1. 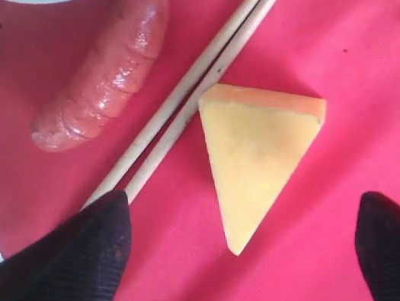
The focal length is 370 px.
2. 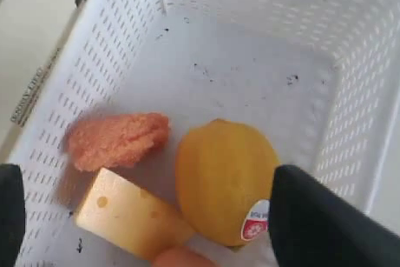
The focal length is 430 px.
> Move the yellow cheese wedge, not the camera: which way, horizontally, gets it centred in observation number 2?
right
